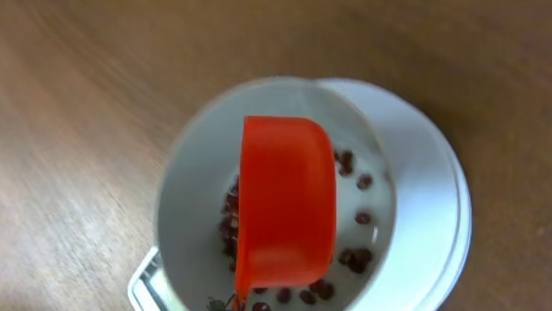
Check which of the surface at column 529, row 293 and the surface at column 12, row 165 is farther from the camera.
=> The surface at column 12, row 165.
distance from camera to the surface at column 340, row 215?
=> About 19.8 cm.
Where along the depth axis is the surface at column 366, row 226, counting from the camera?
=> About 18.8 cm.
